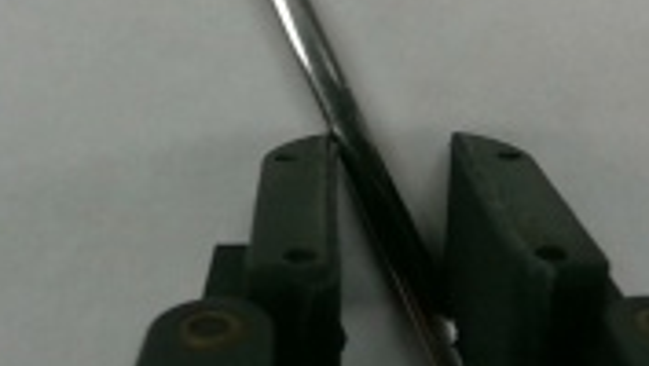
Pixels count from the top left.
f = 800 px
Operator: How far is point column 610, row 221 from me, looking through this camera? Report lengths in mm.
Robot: 110
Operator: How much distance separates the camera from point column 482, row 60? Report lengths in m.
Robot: 0.107
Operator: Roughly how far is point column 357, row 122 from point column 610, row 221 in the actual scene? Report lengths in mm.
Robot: 38
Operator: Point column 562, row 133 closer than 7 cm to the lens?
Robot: no
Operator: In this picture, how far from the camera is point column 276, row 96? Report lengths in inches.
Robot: 4.2
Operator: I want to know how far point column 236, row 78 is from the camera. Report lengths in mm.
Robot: 107
